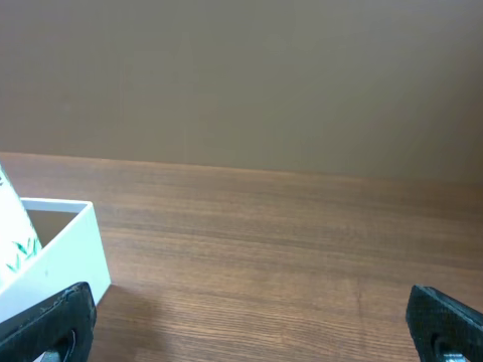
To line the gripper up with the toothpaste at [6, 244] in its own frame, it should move 20.0cm left and 8.1cm down.
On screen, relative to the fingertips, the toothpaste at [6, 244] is higher.
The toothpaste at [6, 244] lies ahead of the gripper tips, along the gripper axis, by 13.6cm.
